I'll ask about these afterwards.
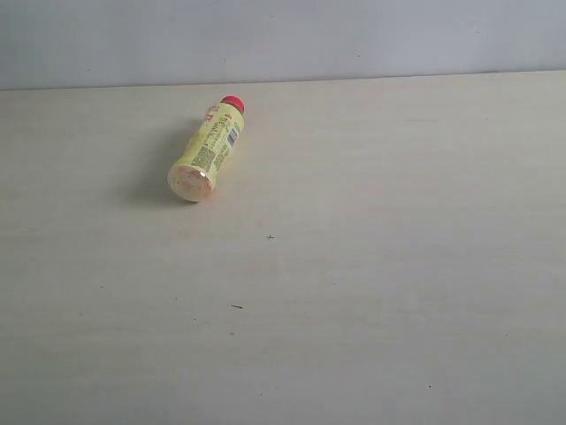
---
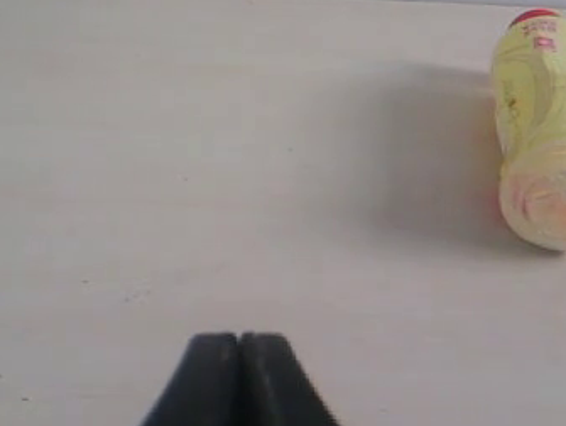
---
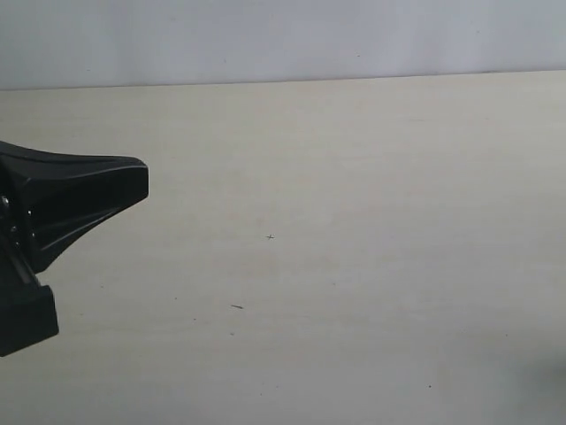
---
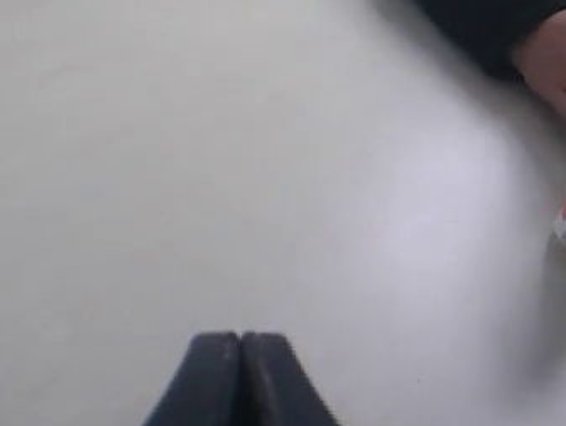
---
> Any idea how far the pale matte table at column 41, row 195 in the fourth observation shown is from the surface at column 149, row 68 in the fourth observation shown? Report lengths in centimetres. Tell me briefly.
Roughly 18.1 cm.
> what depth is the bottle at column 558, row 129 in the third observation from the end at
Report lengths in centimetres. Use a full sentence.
The camera is 39.7 cm from the bottle at column 558, row 129 in the third observation from the end.
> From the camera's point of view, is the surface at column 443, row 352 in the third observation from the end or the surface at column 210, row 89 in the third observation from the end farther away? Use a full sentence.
I'd go with the surface at column 210, row 89 in the third observation from the end.
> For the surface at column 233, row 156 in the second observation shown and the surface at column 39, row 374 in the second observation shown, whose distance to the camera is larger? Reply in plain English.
Looks like the surface at column 233, row 156 in the second observation shown.
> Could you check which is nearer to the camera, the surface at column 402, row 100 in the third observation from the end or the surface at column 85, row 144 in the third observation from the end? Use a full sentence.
The surface at column 85, row 144 in the third observation from the end is in front.
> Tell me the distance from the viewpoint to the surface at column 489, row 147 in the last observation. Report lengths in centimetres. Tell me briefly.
It's 67.8 cm away.
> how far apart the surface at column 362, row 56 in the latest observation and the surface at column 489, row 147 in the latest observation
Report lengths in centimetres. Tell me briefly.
Around 15.1 cm, point to point.
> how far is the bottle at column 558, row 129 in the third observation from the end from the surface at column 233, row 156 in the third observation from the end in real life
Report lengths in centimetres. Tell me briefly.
Estimated: 16.9 cm.
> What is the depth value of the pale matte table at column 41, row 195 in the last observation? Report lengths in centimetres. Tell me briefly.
Somewhere near 53.7 cm.
